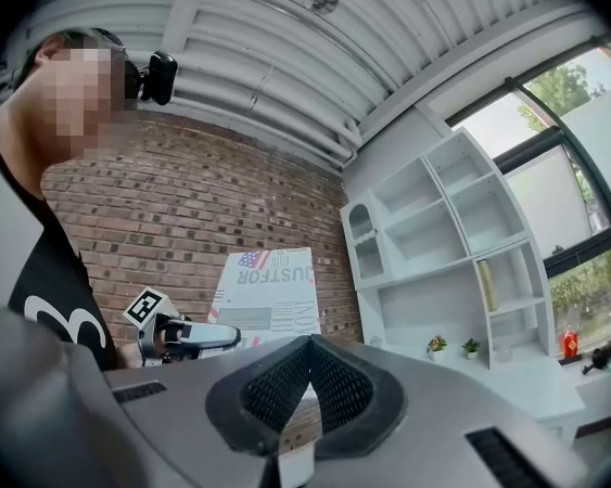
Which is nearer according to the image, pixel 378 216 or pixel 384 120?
pixel 378 216

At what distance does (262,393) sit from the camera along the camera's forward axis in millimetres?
58

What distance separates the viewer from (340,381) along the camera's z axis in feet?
0.23

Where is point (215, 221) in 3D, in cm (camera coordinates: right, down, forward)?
(-48.7, -12.4, 83.0)

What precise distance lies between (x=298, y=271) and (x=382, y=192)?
1075 mm

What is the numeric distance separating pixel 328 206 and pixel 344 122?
3.378ft

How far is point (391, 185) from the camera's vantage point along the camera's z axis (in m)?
1.03

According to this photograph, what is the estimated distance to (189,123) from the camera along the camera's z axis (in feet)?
3.17

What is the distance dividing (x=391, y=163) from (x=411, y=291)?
1.12 m

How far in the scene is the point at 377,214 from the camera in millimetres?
1001

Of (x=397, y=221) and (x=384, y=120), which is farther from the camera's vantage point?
(x=384, y=120)

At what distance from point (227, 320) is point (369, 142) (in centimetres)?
197.3

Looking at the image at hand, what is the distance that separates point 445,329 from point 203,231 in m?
1.49

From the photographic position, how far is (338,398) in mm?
66

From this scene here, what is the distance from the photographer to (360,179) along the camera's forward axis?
1.60m

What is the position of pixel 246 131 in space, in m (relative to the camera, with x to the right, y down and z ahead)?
(-0.507, -0.973, 1.242)

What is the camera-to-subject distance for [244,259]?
30.4cm

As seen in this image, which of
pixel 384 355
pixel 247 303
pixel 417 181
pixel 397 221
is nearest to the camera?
pixel 384 355

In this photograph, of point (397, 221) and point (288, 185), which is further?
point (288, 185)

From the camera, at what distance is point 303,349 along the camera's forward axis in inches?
3.61

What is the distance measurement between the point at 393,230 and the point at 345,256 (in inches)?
18.09

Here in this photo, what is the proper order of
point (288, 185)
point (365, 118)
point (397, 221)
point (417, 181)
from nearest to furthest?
1. point (397, 221)
2. point (417, 181)
3. point (288, 185)
4. point (365, 118)

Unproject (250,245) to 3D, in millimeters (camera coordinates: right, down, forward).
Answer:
(-309, 7, 895)
